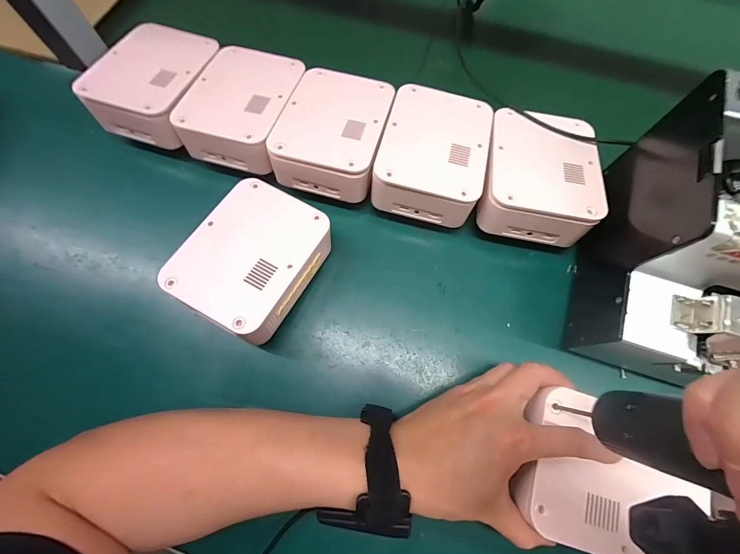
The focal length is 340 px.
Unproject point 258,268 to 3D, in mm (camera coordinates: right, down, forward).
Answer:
(-92, -7, 282)

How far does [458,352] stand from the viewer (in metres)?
0.316

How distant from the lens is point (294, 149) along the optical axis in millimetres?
305

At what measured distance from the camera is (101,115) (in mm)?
341

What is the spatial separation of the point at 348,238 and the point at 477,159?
144 millimetres

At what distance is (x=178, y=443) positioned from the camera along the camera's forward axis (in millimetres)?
230

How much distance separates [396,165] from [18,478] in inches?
13.64

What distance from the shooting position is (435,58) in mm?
441

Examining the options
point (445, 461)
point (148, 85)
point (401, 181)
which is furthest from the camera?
point (148, 85)

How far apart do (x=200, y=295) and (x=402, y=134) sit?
23.0cm

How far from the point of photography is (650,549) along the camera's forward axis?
0.164 m

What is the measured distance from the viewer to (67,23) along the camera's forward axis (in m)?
0.363

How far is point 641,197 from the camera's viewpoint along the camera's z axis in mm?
299

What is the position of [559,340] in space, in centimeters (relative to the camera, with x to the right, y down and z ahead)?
(17.4, 5.8, 31.1)

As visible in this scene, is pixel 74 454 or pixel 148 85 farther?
pixel 148 85

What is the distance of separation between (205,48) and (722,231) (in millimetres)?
467

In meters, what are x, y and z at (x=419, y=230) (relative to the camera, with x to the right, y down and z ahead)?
(0.051, -0.047, 0.348)

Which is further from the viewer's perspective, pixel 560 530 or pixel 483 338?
pixel 483 338

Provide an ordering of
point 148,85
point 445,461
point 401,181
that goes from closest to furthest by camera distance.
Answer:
point 445,461, point 401,181, point 148,85

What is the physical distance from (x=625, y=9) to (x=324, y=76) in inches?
22.42

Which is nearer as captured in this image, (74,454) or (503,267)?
(74,454)

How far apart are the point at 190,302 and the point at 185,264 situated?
32 millimetres

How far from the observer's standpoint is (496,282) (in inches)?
13.16
